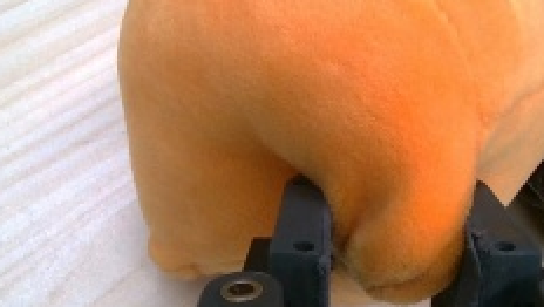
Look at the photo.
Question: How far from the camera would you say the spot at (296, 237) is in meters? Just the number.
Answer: 0.078

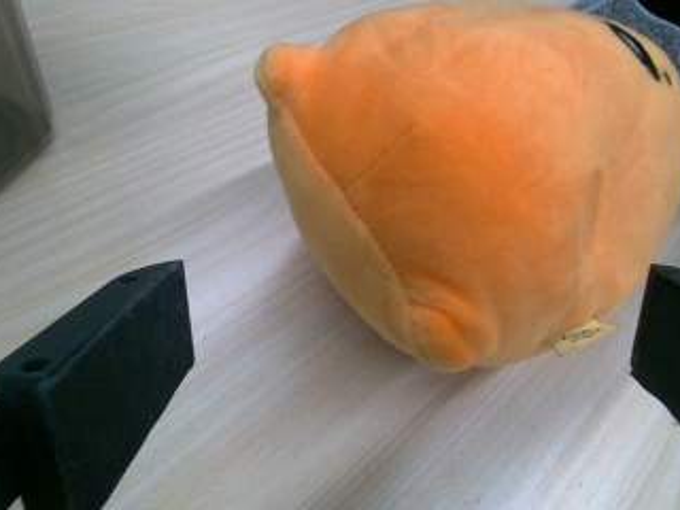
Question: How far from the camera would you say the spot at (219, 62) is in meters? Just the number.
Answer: 0.266

